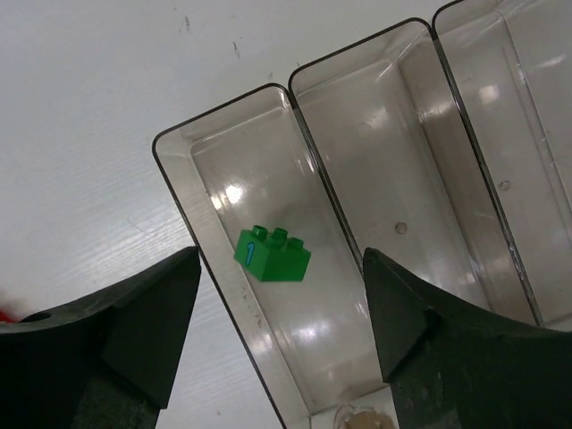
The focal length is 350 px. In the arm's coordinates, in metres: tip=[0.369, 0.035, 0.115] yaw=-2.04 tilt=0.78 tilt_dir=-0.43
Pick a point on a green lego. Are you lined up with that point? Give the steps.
Green lego: pixel (274, 256)
Spot straight below the gripper: (292, 226)
Offset right in the image: about -0.009 m
Offset up in the image: about -0.013 m
Image right, in the arm's axes = (cos(yaw), sin(yaw)) = (cos(-2.04), sin(-2.04)) = (-0.452, -0.892)
Image up, in the arm's axes = (-sin(yaw), cos(yaw)) = (0.892, -0.452)
Move = offset right * image right + offset up * image up = -0.009 * (-0.452, -0.892) + (-0.013) * (0.892, -0.452) = (-0.008, 0.014) m
New position = tip + move = (0.369, 0.035) + (-0.008, 0.014) = (0.361, 0.049) m
Distance to move = sqrt((-0.008)^2 + 0.014^2) = 0.016 m
Lined up (within 0.02 m)? 0.016 < 0.02, so yes
